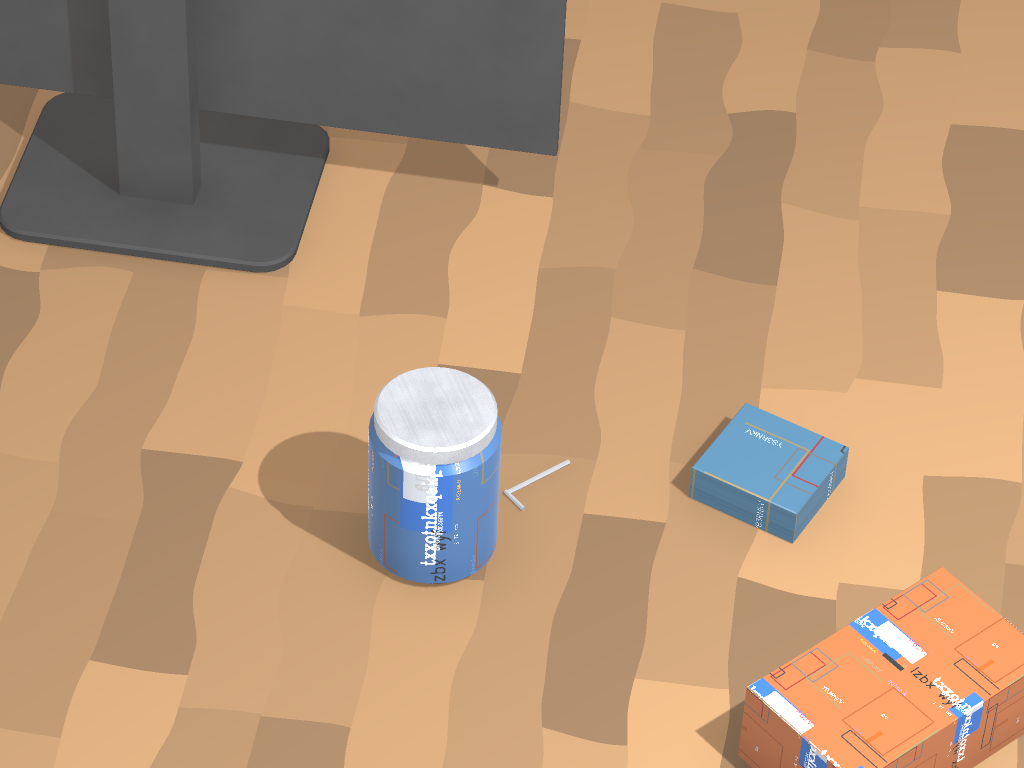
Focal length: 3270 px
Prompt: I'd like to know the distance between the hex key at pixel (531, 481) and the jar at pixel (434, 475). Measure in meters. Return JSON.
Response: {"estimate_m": 0.16}

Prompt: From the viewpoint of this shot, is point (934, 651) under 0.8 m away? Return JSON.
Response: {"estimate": false}

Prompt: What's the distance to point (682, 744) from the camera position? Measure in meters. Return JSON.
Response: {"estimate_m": 2.04}

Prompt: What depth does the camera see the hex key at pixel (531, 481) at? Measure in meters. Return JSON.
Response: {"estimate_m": 2.20}

